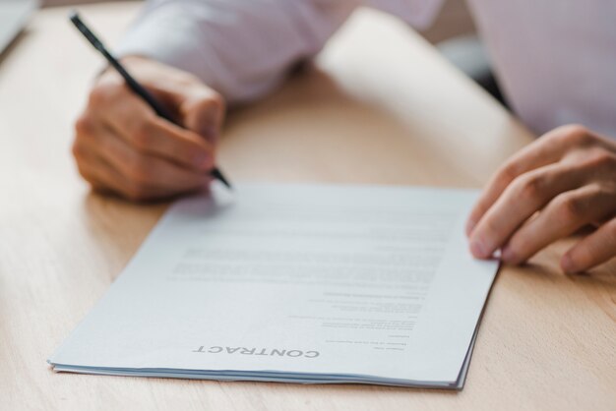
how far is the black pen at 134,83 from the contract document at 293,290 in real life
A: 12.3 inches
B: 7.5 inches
B
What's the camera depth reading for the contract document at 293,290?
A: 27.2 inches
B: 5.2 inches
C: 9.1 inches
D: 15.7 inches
A
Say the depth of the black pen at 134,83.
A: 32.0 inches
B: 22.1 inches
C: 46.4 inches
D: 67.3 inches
A
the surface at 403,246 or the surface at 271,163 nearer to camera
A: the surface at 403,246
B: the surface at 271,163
A
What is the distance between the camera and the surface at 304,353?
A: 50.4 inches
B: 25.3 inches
B
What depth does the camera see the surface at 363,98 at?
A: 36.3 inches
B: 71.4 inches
A
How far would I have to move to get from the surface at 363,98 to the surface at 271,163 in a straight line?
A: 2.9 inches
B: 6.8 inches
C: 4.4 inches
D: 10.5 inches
C
